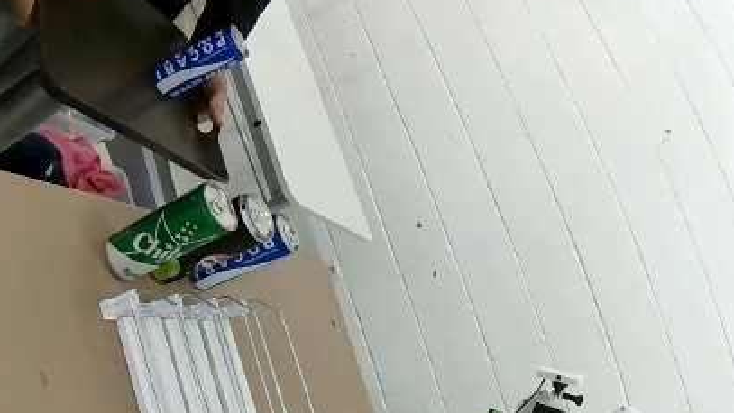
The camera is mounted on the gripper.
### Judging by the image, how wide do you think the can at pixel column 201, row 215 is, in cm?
About 4.7cm.

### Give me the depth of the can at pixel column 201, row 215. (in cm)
About 58.2cm.

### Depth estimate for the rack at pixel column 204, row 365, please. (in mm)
About 715mm.

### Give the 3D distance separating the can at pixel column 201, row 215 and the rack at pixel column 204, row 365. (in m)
About 0.200m.

